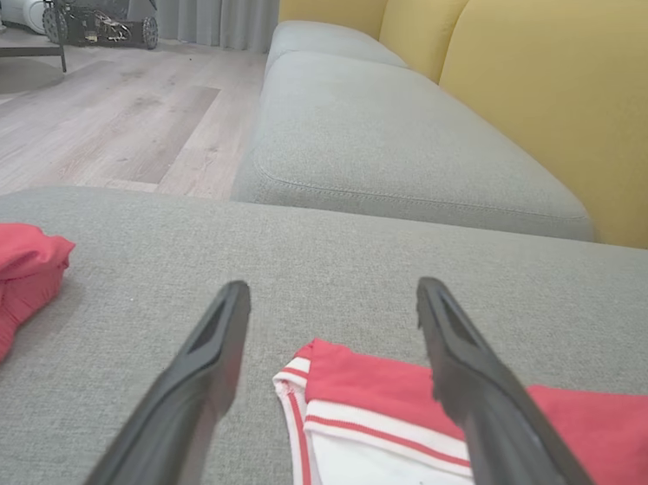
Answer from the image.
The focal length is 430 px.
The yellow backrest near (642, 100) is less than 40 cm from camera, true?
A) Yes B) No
B
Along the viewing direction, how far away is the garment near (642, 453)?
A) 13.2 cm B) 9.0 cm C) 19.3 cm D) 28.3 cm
C
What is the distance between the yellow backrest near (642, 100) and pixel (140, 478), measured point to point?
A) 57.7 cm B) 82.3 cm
B
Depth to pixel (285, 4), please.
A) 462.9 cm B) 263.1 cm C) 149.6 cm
B
